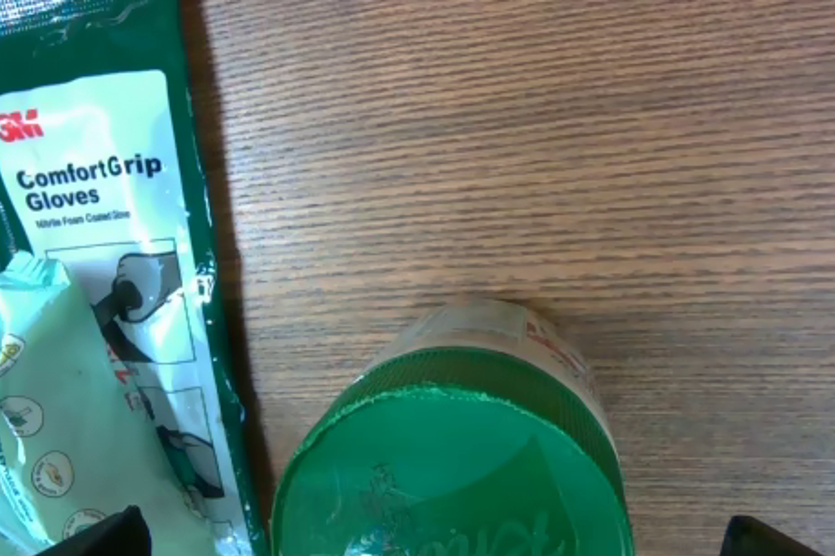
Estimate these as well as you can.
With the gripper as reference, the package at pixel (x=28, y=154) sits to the left.
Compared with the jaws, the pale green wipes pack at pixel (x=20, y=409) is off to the left.
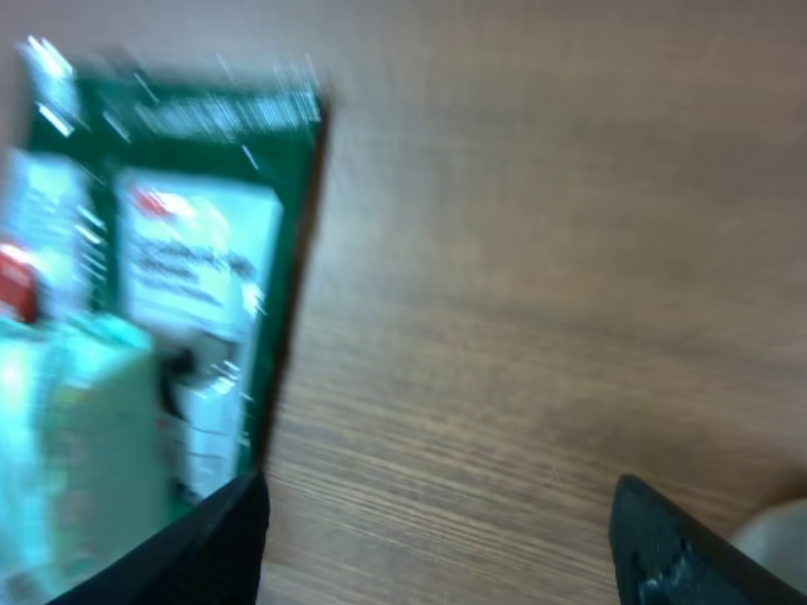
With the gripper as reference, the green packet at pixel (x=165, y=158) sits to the left.
